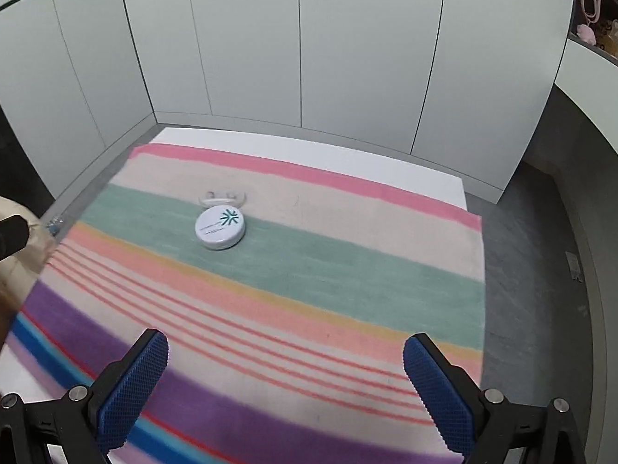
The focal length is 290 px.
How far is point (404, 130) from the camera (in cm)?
93.1
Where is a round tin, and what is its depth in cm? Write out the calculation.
Location: (220, 227)
Opposite edges: (195, 235), (244, 220)
Span in the image = √((244 − 195)² + (235 − 220)²) = 51 px
Physical span ≈ 5.6 cm
Distance = focal length × physical span / span in the image = 290 × 5.6 / 51 = 31.8 cm
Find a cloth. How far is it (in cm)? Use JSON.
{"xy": [264, 312], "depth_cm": 26.4}
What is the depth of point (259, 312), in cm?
26.5
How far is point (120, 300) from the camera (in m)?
0.274
